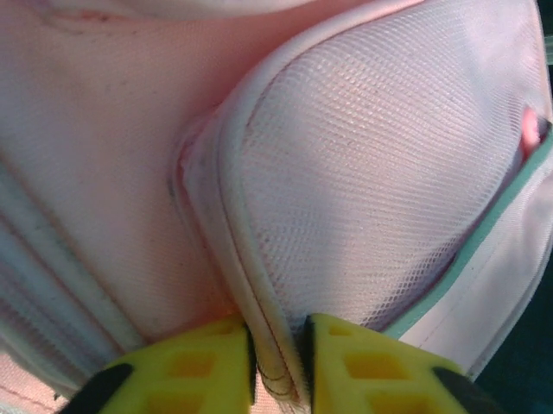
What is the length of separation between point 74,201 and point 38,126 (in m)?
0.017

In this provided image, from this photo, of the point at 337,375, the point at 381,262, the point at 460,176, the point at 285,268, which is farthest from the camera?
the point at 460,176

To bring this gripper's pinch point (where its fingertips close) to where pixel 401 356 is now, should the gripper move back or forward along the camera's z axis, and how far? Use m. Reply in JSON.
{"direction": "back", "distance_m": 0.027}

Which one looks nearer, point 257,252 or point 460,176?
point 257,252

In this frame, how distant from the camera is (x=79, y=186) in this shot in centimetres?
7.1

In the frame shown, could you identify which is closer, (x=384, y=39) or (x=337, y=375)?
(x=337, y=375)

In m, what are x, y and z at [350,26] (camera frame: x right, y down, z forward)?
(0.020, -0.049, 0.091)

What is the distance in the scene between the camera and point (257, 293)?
7.6 centimetres

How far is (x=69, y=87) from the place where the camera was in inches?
2.85

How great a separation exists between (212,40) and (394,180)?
0.220 feet

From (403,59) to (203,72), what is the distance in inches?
2.43

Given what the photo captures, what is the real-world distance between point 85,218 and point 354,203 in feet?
0.221

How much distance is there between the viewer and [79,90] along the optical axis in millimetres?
74

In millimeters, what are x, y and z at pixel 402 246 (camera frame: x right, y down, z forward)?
(41, 13, 109)

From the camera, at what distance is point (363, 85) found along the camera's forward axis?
93 mm

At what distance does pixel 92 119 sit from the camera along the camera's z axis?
75mm

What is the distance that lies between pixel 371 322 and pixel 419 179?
5.0 cm

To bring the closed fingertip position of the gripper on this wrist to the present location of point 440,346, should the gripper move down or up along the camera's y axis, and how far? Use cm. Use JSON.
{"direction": "down", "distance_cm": 2.1}

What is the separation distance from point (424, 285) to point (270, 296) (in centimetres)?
6.9

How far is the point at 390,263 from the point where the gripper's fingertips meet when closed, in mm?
41

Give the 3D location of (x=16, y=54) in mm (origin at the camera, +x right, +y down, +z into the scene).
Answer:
(-52, -31, 67)

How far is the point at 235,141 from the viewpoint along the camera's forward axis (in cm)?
7.2

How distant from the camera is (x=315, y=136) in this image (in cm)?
8.5

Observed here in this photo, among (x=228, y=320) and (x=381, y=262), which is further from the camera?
(x=381, y=262)

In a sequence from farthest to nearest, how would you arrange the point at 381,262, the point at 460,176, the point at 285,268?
1. the point at 460,176
2. the point at 381,262
3. the point at 285,268

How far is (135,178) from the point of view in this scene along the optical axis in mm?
79

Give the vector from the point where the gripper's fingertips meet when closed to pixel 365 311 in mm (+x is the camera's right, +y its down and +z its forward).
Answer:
(26, -3, 8)
